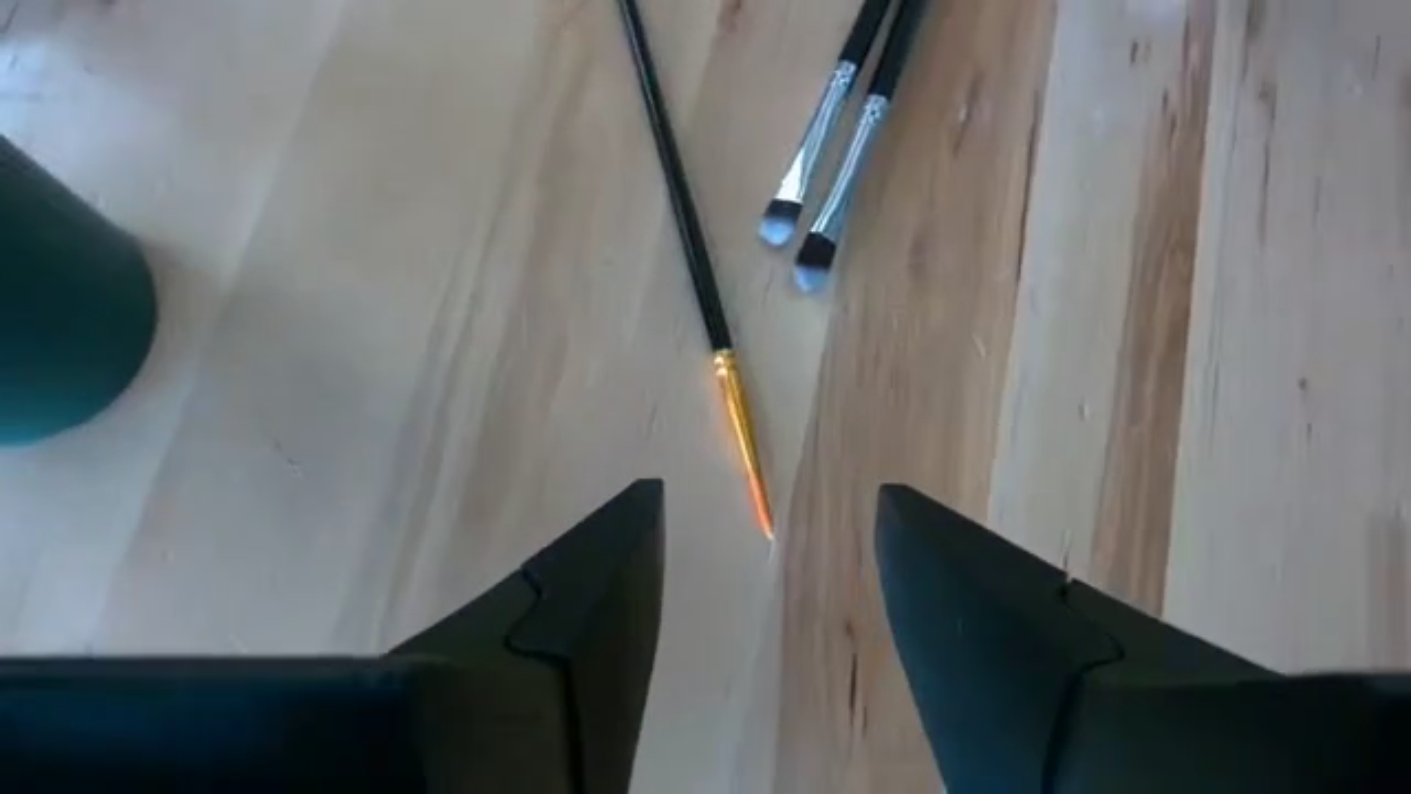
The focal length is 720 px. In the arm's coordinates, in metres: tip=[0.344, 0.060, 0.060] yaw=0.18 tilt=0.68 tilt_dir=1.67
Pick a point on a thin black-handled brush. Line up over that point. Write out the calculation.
Thin black-handled brush: pixel (785, 208)
Going straight down, the gripper lands at: (742, 561)
Gap right in the image ≈ 0.011 m
Gap up in the image ≈ 0.080 m
Image right, in the arm's axes = (cos(yaw), sin(yaw)) = (cos(0.18), sin(0.18)) = (0.984, 0.179)
Image up, in the arm's axes = (-sin(yaw), cos(yaw)) = (-0.179, 0.984)
Move = gap right × image right + gap up × image up = 0.011 × (0.984, 0.179) + 0.080 × (-0.179, 0.984) = (-0.003, 0.081) m
New position = tip + move = (0.344, 0.060) + (-0.003, 0.081) = (0.341, 0.141) m
Length of the move = √((-0.003)² + 0.081²) = 0.081 m
Lined up to begin with (within 0.02 m)? 0.081 ≥ 0.02, so no
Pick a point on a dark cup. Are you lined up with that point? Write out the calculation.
Dark cup: pixel (76, 276)
Going straight down, the gripper lands at: (742, 561)
Gap right in the image ≈ -0.129 m
Gap up in the image ≈ 0.049 m
Image right, in the arm's axes = (cos(yaw), sin(yaw)) = (cos(0.18), sin(0.18)) = (0.984, 0.179)
Image up, in the arm's axes = (-sin(yaw), cos(yaw)) = (-0.179, 0.984)
Move = gap right × image right + gap up × image up = -0.129 × (0.984, 0.179) + 0.049 × (-0.179, 0.984) = (-0.136, 0.025) m
New position = tip + move = (0.344, 0.060) + (-0.136, 0.025) = (0.208, 0.085) m
Length of the move = √((-0.136)² + 0.025²) = 0.138 m
Lined up (within 0.02 m)? 0.138 ≥ 0.02, so no
